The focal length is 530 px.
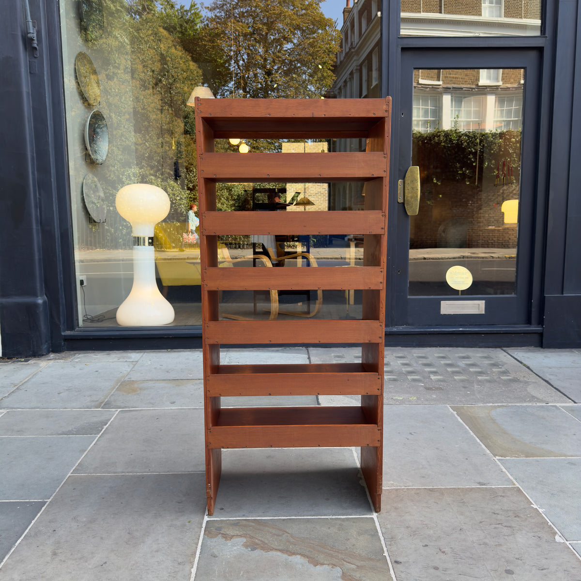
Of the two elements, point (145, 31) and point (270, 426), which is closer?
point (270, 426)

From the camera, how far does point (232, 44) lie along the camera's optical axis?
5.43 m

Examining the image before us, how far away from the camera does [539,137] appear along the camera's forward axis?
203 inches

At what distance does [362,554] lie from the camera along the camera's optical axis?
2.10m

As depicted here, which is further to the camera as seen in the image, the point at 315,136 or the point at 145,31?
the point at 145,31

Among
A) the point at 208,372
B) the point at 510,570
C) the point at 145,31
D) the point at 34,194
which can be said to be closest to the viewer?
the point at 510,570

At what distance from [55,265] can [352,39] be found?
11.9 ft

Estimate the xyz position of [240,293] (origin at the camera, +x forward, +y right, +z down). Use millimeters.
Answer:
(5340, -496, 27)

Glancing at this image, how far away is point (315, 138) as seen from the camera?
2822mm

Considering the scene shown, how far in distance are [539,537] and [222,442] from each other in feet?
4.56

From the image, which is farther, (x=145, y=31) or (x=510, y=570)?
(x=145, y=31)

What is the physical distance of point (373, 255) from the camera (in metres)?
2.50

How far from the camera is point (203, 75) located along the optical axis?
5652mm

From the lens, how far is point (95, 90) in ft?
18.8

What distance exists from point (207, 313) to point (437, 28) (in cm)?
413

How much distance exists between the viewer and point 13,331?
4914 millimetres

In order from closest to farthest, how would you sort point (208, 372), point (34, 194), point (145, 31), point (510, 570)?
point (510, 570), point (208, 372), point (34, 194), point (145, 31)

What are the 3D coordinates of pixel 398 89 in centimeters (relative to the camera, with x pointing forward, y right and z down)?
(509, 103, -192)

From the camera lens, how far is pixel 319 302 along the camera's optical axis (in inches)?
221

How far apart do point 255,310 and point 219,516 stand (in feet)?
10.7

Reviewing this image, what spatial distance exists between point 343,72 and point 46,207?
3138 millimetres

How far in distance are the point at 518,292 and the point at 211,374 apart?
3.93m

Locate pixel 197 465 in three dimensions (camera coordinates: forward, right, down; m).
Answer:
(2.88, -0.50, 0.94)
